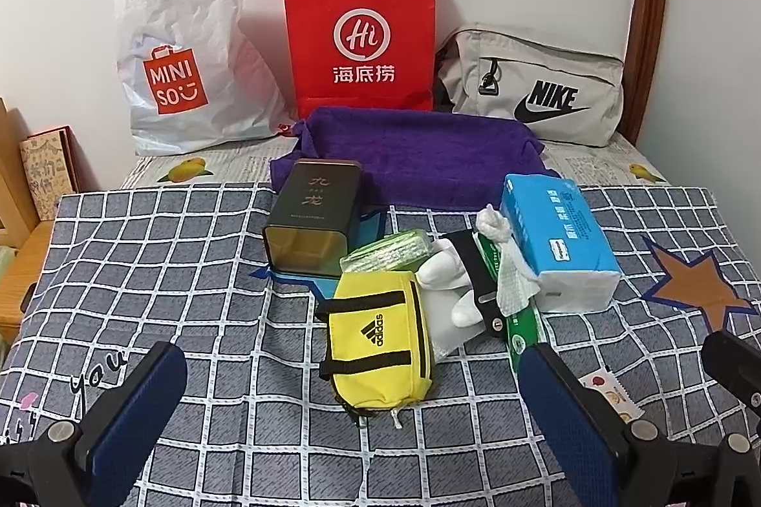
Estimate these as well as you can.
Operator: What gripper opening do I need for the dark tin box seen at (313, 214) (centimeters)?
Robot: The dark tin box seen at (313, 214): about 8.1 cm.
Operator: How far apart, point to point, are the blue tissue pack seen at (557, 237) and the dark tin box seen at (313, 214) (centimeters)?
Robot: Somewhere around 22.6 cm.
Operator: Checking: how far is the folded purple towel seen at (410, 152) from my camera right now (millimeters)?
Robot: 563 mm from the camera.
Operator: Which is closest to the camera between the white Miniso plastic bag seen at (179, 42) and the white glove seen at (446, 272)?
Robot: The white glove, by the look of it.
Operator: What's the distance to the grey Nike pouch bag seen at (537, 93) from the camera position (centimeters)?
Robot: The grey Nike pouch bag seen at (537, 93) sits about 56.8 cm away.
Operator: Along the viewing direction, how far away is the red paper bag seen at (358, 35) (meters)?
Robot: Roughly 0.550 m from the viewpoint.
